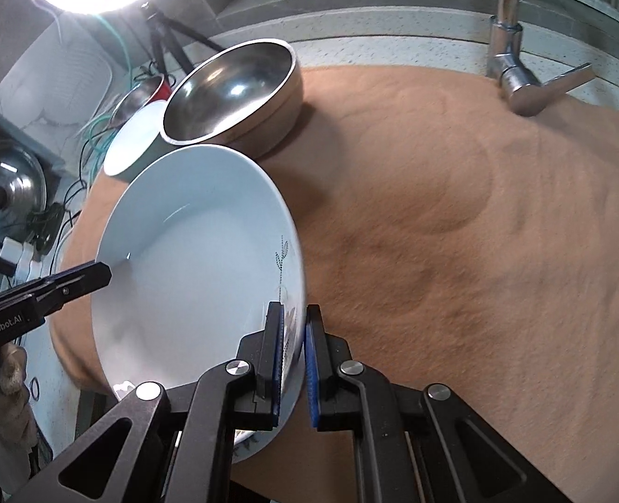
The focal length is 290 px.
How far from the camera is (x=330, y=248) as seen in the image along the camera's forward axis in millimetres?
213

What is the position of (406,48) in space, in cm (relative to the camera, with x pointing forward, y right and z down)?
(31.3, 14.3, -28.2)

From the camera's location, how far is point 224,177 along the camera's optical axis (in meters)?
0.156

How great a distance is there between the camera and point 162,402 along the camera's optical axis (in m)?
0.061

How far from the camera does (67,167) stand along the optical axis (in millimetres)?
467

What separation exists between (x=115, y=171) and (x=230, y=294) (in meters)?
0.227

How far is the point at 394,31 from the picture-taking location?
31.9cm

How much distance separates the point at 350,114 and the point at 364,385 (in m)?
0.245

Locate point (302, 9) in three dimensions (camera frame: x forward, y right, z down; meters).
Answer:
(0.330, -0.002, -0.379)

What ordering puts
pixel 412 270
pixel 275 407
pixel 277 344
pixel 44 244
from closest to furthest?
pixel 275 407 → pixel 277 344 → pixel 412 270 → pixel 44 244

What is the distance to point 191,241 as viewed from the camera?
174 mm

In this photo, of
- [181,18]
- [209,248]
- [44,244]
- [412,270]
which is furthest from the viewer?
[44,244]

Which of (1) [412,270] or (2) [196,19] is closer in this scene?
(1) [412,270]

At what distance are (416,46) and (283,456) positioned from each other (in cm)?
49.0

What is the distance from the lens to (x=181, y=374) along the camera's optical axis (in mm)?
155

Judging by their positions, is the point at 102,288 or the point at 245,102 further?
the point at 245,102

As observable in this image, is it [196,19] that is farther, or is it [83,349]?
[196,19]

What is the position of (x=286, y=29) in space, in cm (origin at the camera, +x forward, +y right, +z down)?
(36.7, -3.0, -36.3)

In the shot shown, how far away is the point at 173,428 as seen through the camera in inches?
2.44

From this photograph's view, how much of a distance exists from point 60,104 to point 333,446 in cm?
78.0

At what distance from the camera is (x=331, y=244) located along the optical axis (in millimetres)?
213

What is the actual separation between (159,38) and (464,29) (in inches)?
18.31

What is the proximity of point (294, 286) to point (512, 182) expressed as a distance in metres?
0.193
